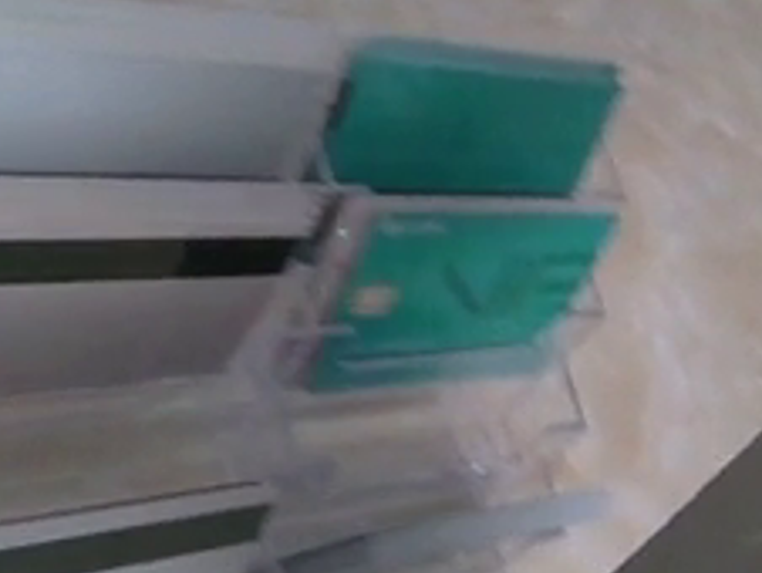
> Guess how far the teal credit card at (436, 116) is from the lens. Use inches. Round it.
The depth is 12 in.
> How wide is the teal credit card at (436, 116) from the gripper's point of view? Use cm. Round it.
It's about 4 cm across.
